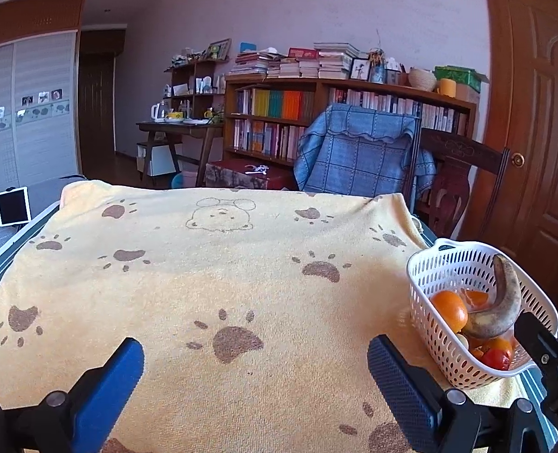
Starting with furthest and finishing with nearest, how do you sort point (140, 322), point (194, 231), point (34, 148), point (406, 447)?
point (34, 148) → point (194, 231) → point (140, 322) → point (406, 447)

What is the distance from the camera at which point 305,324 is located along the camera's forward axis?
261mm

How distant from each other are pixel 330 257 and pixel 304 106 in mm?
1468

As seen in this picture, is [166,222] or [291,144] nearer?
[166,222]

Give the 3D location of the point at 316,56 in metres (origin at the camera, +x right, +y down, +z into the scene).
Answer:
(0.222, -0.935, 1.338)

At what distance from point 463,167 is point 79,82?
551.0 centimetres

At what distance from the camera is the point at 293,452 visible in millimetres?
145

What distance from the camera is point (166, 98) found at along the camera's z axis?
262.7 centimetres

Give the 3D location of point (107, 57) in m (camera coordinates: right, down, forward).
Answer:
(-3.159, -3.409, 3.982)

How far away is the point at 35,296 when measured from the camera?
8.79 inches

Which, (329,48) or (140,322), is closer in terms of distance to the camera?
(140,322)

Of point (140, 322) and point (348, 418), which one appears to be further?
point (140, 322)

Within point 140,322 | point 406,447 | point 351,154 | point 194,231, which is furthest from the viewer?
point 351,154

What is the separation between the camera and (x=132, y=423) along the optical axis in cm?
14.4

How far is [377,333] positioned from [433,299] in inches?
2.81

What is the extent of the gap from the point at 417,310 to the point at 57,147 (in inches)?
149.08

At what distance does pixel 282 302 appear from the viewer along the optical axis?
283 millimetres

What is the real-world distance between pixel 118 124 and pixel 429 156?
17.090 ft

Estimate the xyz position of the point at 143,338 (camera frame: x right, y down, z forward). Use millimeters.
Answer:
(-121, 99, 217)

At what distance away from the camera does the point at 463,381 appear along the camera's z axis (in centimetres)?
17.6

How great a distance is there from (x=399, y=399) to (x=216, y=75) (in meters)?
2.71

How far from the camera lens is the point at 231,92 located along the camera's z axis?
1905 millimetres

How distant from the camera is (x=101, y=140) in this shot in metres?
4.45
